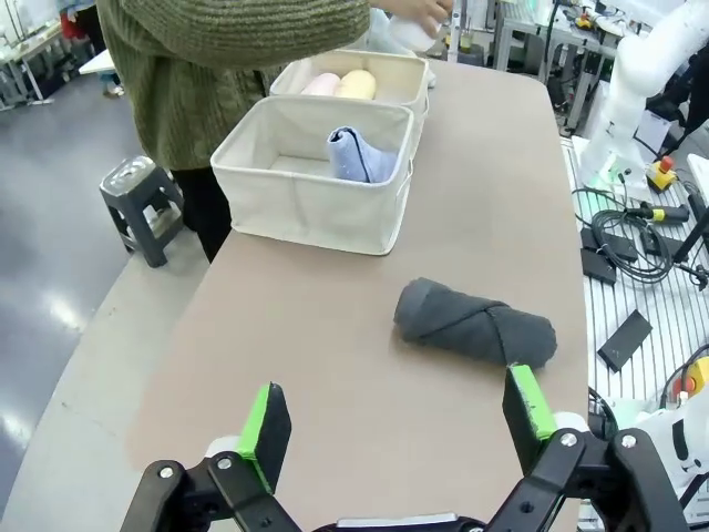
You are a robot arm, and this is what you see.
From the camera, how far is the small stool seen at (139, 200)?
1.54 m.
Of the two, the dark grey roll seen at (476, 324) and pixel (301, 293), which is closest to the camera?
The dark grey roll seen at (476, 324).
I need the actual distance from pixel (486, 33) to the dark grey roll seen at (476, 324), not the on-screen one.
3.59 m.
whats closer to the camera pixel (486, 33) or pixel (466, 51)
Pixel (466, 51).
